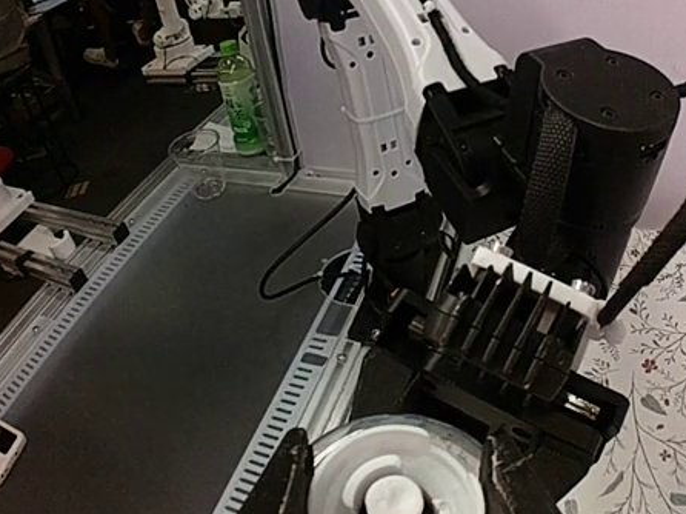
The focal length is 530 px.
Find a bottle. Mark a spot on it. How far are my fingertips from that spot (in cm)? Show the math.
Where the fingertips would meet: pixel (398, 450), depth ≈ 9.3 cm
Bottle: pixel (237, 77), depth ≈ 84.1 cm
Forward = object depth - fingertip depth = 84.1 - 9.3 = 74.8 cm
Right of the fingertips ≈ -25.8 cm
Down from the fingertips ≈ -22.6 cm
Straight-line distance = sqrt(forward^2 + right^2 + down^2) = sqrt(74.8^2 + (-25.8)^2 + (-22.6)^2) = 82.3 cm
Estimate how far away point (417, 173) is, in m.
0.52
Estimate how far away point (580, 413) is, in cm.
16.3
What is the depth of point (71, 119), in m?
3.01
